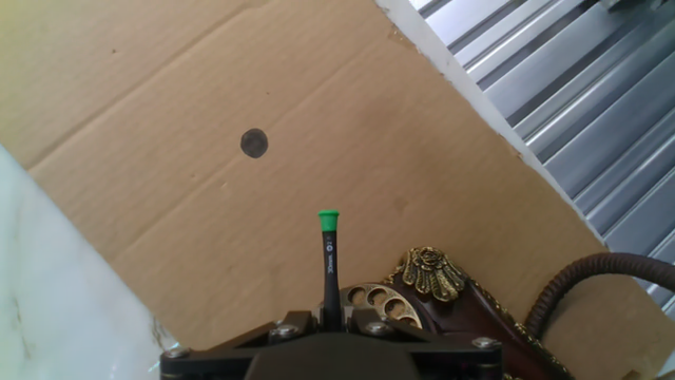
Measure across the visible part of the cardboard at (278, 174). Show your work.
True size ≈ 40.0 cm
Edge pixels: (31, 174), (546, 174)
Size in the image = 546 - 31 = 515 px
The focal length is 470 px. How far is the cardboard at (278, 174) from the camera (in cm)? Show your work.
Depth = focal length × true size / size in the image = 470 × 40.0 / 515 = 36.5 cm
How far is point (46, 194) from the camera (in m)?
0.34
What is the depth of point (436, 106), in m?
0.40
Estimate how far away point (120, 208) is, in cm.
34.5
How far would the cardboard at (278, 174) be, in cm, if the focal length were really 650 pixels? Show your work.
Depth = focal length × true size / size in the image = 650 × 40.0 / 515 = 50.5 cm
